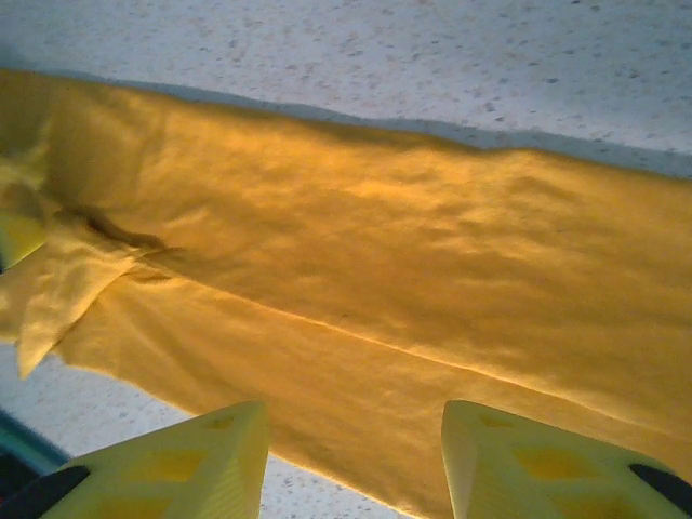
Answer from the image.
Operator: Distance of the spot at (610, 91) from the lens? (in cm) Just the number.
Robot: 17.8
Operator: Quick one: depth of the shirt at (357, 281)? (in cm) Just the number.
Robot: 23.1
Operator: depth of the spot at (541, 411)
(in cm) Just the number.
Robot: 20.6
